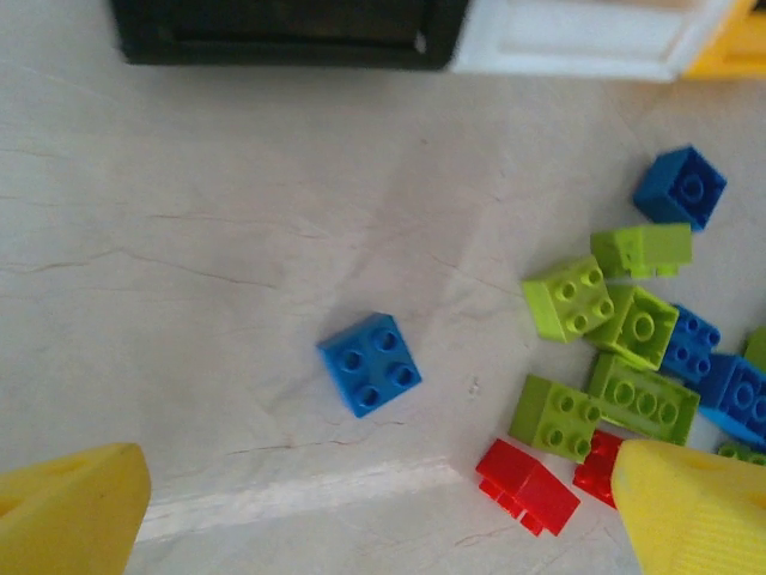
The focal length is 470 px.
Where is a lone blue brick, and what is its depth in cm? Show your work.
Position in the image: (369, 363)
Opposite edges: (334, 383), (405, 344)
Apparent span = √((405 − 334)² + (383 − 344)²) = 81 px
Actual span ≈ 3.2 cm
Depth = focal length × actual span / apparent span = 470 × 3.2 / 81 = 18.6 cm
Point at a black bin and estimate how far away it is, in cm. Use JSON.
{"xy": [275, 30], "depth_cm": 16.0}
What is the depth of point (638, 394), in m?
0.240
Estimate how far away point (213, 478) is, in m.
0.188
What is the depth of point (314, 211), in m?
0.199
